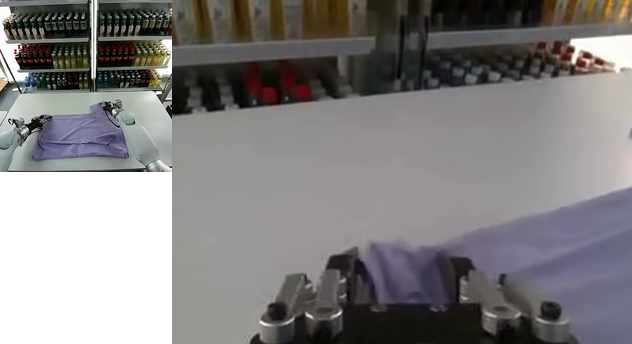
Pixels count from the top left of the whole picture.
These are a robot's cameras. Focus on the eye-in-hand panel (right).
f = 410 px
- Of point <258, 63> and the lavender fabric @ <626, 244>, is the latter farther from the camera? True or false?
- False.
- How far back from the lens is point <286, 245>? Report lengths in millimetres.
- 240 millimetres.
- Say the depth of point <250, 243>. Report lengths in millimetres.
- 237 millimetres.
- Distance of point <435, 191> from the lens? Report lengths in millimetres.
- 308 millimetres.
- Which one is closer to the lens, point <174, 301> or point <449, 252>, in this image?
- Point <174, 301>.
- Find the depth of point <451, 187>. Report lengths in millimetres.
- 314 millimetres.
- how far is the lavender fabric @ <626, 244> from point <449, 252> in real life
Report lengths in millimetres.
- 120 millimetres.
